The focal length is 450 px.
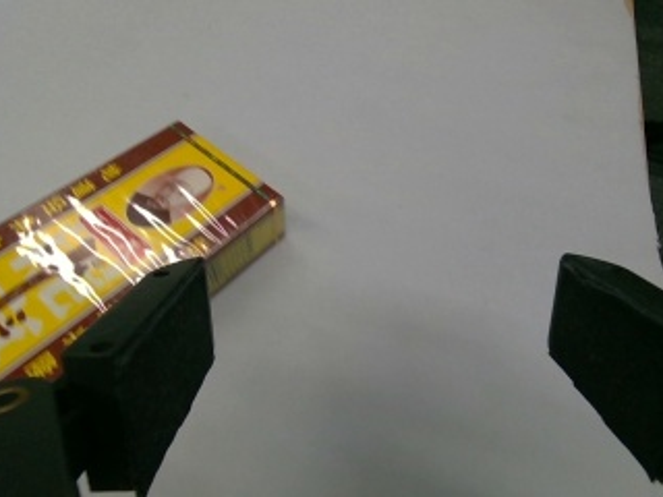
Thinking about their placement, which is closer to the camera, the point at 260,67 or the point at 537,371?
the point at 537,371

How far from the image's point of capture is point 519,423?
15.6 centimetres

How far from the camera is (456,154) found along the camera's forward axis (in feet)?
0.75

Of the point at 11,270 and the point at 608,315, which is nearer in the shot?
the point at 608,315

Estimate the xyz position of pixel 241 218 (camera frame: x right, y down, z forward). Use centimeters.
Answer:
(-3.4, -1.1, 17.1)

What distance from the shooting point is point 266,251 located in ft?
0.61

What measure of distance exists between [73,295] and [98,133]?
0.317 feet

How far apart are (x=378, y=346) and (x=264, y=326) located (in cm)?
4.3

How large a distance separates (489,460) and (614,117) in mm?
216

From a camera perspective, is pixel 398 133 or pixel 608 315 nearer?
pixel 608 315

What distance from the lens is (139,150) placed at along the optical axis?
0.616 ft

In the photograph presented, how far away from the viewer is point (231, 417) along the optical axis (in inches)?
5.84

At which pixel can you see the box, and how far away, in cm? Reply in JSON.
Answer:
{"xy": [59, 280], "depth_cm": 15.3}

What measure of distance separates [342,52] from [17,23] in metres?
0.18

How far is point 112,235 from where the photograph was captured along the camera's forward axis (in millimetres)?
164

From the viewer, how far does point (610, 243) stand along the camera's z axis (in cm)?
20.6

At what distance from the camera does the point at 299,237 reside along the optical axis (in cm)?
19.1

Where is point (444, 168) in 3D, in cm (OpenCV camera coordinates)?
(5.6, -4.0, 22.3)
